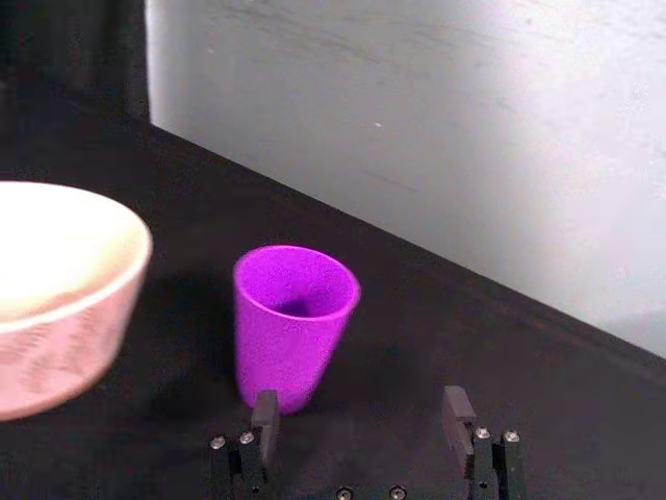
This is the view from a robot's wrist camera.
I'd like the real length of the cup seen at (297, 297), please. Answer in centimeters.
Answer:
Around 9.5 centimeters, longest side.
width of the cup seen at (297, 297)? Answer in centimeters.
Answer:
Something like 5.7 centimeters.
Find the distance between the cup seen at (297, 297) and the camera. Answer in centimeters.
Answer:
Looks like 25.4 centimeters.
